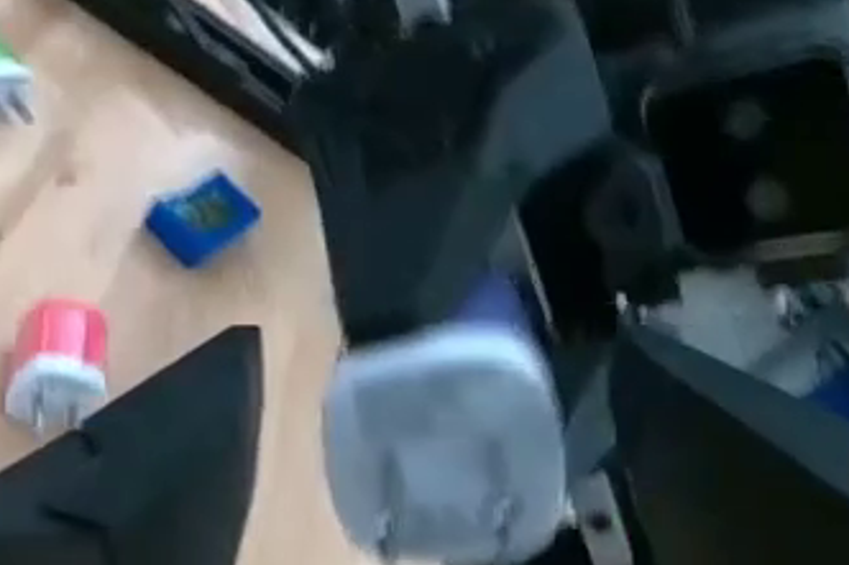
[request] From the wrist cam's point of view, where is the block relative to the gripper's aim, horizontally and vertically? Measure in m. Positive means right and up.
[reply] -0.002, -0.006
